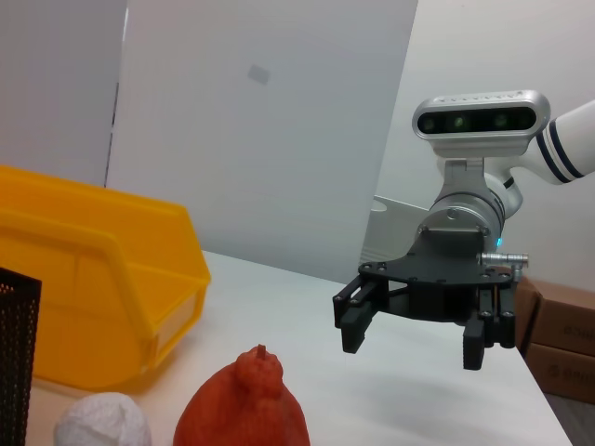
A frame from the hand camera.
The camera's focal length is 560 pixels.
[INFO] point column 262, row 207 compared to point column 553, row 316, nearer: point column 262, row 207
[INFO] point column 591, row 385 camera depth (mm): 2183
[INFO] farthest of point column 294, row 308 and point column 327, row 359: point column 294, row 308
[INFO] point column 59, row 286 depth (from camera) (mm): 388
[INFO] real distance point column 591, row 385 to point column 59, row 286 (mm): 2290
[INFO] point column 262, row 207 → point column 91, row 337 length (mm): 497
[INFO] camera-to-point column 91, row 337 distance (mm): 395
